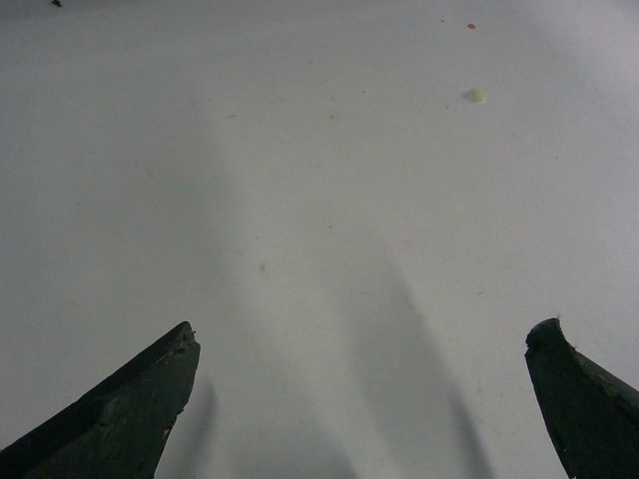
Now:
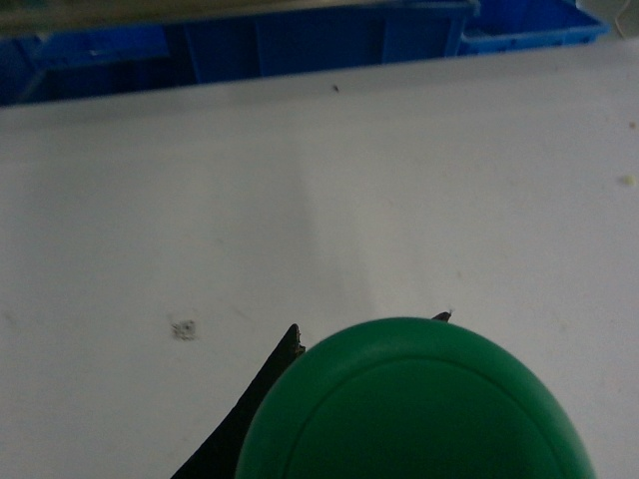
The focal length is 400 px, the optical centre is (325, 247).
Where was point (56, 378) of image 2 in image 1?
out of view
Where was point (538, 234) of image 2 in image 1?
[371, 180]
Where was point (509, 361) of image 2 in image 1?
on the gripper
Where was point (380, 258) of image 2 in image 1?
[128, 262]
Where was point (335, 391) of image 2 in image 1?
moved
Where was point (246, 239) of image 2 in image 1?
out of view
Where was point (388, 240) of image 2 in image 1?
[142, 229]
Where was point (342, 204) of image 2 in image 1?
[61, 180]
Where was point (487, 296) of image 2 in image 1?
[305, 291]
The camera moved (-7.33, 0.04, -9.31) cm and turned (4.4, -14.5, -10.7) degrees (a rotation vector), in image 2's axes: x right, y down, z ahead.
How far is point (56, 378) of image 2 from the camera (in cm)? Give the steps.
Same point in image 1: out of view, so can't triangulate
Depth by eye ≈ 22.8 cm
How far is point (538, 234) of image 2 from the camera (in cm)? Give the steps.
Same point in image 1: (371, 180)
Lens distortion: small
Corrected for the turn = (371, 180) rotated by (-4.4, 14.5, 10.7) degrees = (487, 228)
Parallax in x = 487 - 538 = -51 px
Pixels from centre = 487 - 325 = 162 px
Depth = (focal length * move right - pixels from centre * move ahead) / parallax = (400 * (-7.33) - 162 * (-9.31)) / (-51) = (-2932 - (-1508.22)) / (-51) = -1423.78 / (-51) = 27.9 cm
